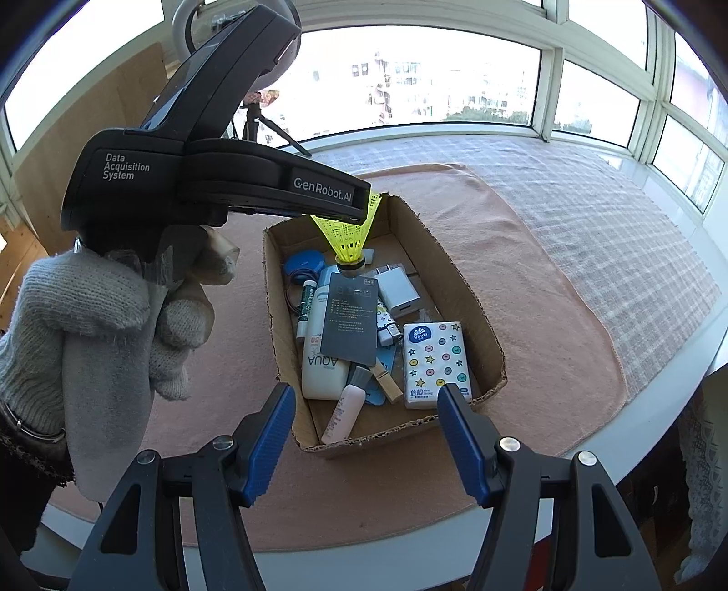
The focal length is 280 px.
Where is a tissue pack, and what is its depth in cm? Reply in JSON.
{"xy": [434, 363], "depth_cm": 22.3}
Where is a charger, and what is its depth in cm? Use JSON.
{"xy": [398, 296], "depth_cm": 28.0}
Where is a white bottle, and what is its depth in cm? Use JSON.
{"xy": [318, 368], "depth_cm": 23.9}
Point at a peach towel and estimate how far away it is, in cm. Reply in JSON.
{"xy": [546, 291], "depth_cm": 29.8}
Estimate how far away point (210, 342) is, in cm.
30.1
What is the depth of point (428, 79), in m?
0.50
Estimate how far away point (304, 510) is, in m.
0.20
